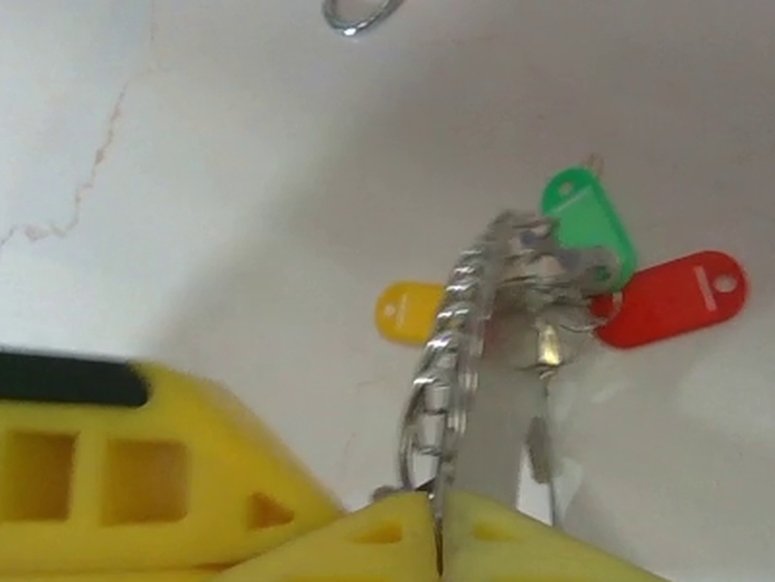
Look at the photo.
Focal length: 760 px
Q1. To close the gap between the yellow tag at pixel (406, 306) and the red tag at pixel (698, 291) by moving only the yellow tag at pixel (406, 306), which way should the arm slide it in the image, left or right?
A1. right

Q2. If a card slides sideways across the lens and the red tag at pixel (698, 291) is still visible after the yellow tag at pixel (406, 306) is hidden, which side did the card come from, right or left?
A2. left

